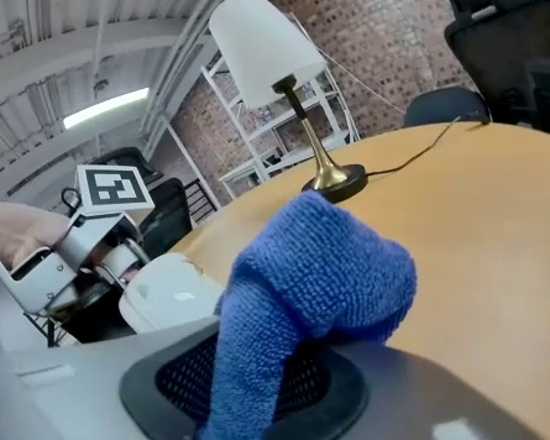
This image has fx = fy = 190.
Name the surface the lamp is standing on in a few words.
A light wooden tabletop.

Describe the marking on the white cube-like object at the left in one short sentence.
It has a black and white square marker pattern, like a fiducial tag.

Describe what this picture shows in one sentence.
A blue cloth is held up close to the camera in front of a round wooden table with a lamp on it, with chairs, shelving and a brick wall in the background.

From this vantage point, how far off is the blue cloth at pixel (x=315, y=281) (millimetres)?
67 mm

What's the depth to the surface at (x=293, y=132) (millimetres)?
2272 mm

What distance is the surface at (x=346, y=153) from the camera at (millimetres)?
554 mm

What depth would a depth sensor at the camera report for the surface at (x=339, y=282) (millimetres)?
67 mm

